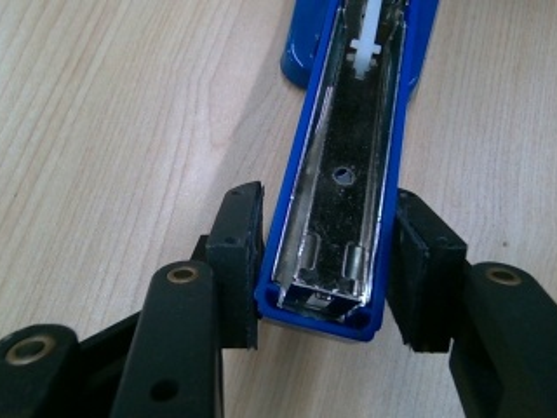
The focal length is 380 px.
I need the actual distance from the spot at x=244, y=65 to the table at x=68, y=157, not the on-screen one. I need it in mm. Reply in plain English.

70 mm or so.

I wonder if the open blue stapler at x=347, y=175 is further away from the camera than the table at x=68, y=157. True or false?

False

The spot at x=305, y=225 nearer to the lens than the spot at x=122, y=136? True or false?

True

Find the distance between the spot at x=244, y=65 and the camera. I need it in mm. Reply in plain English.

Around 139 mm.

Depth to the spot at x=75, y=173, please. I need it in mm. Reply in plain English.

Around 127 mm.

For this photo, is the spot at x=173, y=316 or the spot at x=101, y=16 closer to the camera? Reply in plain English.

The spot at x=173, y=316.

Looking at this photo, what's the depth of the spot at x=322, y=269? I need it in mm. Reply in plain English.

79 mm.

